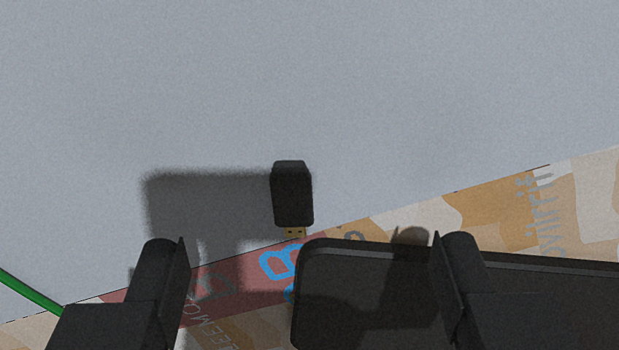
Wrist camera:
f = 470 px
How far into the scene is the phone at pixel (403, 302), counting from the camera? The estimated depth of the phone at pixel (403, 302) from the camera is 18.7cm.
What distance separates the plug at pixel (292, 197) from the camera? The range from the camera to the plug at pixel (292, 197) is 15.8cm.
Which object, the surface at (398, 69) or the surface at (65, 228), has more distance to the camera? Looking at the surface at (398, 69) and the surface at (65, 228), the one further back is the surface at (65, 228).
Let me know the depth of the surface at (189, 106). Seen from the camera, the surface at (189, 106) lies at a depth of 14.4cm.
